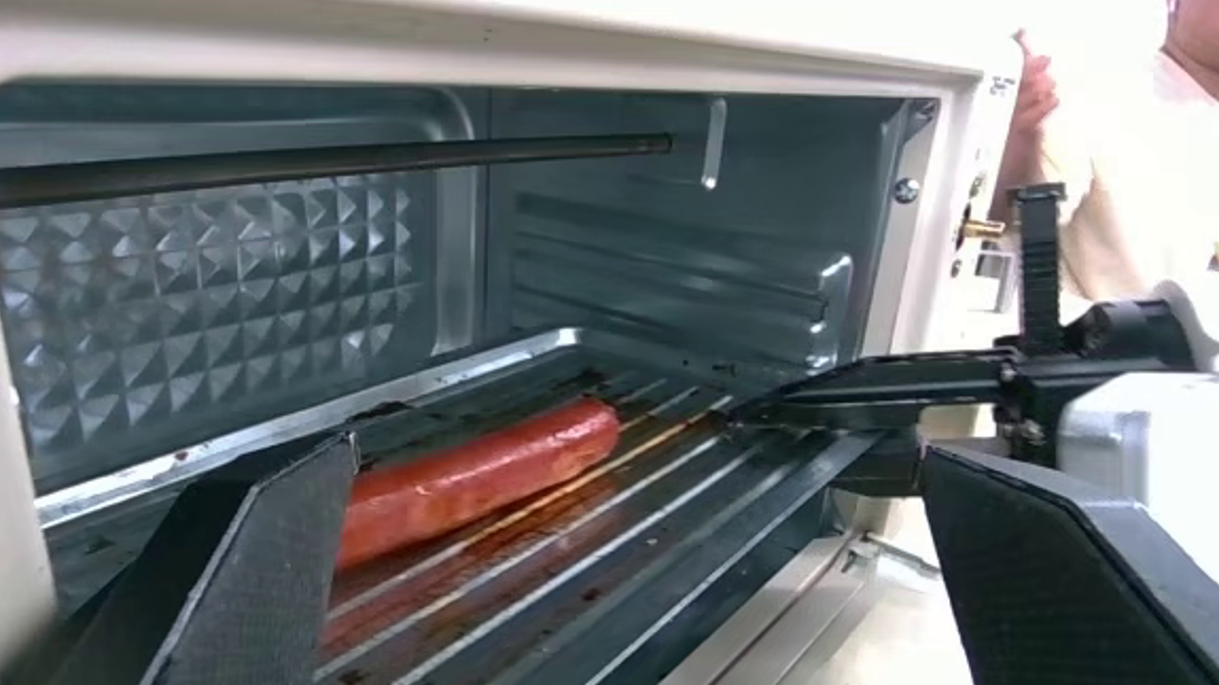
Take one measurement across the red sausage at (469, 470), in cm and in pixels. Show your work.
Physical size ~ 2.3 cm
Edges: (460, 445), (485, 515)
Apparent size = sqrt((485 - 460)**2 + (515 - 445)**2) = 74 px
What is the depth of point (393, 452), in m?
0.286
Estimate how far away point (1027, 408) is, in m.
0.216
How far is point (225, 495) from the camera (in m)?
0.076
